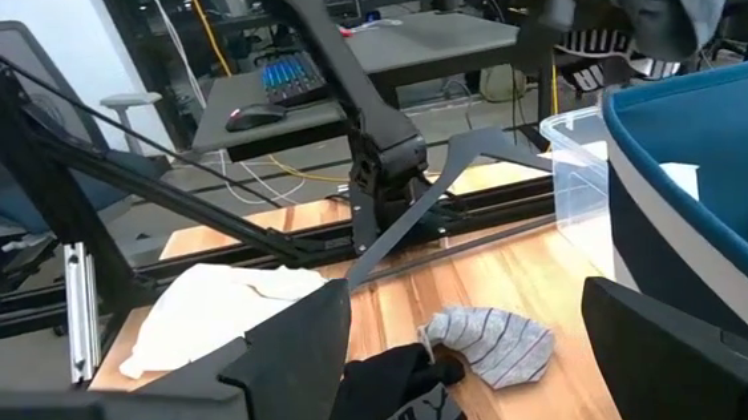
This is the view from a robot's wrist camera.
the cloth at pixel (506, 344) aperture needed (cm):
6
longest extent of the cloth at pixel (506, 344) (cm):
10
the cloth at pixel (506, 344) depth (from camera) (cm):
40
